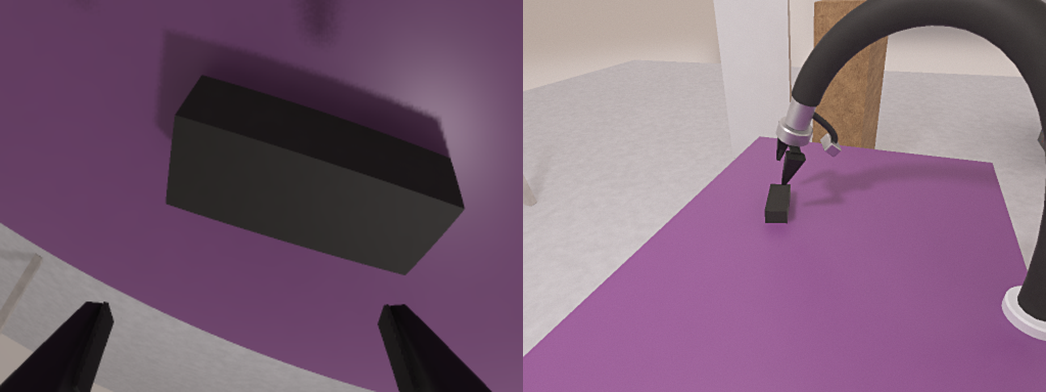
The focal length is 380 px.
Input: Please report the distance between the lens and the spot at column 35, row 52. (in cm)
Output: Roughly 15.7 centimetres
Input: Please report the distance between the lens and the spot at column 441, row 249. (in cm)
Output: Roughly 20.1 centimetres
Input: Please report the distance between the lens and the block located at column 308, row 177. (in cm)
Output: Roughly 14.0 centimetres
Input: Please report the distance between the lens and the spot at column 178, row 299. (in cm)
Output: Roughly 29.6 centimetres
Input: Please report the distance between the lens and the spot at column 504, row 221. (in cm)
Output: Roughly 17.9 centimetres
Input: Please report the distance between the lens and the spot at column 273, row 111. (in cm)
Output: Roughly 14.7 centimetres
Input: Judge whether the spot at column 326, row 103 lies more than 20 centimetres away from the camera.
Output: No
Input: Roughly how far is the block located at column 308, row 177 from the spot at column 178, row 299 in the actual scene (cm)?
Output: Roughly 19.8 centimetres
